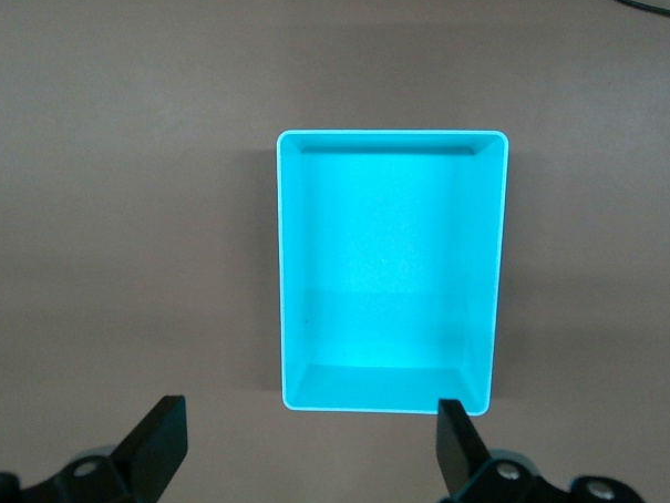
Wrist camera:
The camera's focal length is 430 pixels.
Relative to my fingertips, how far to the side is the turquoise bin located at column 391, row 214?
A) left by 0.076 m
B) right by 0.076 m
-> B
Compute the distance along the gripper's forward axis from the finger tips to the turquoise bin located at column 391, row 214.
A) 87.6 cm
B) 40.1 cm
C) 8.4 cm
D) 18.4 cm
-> B
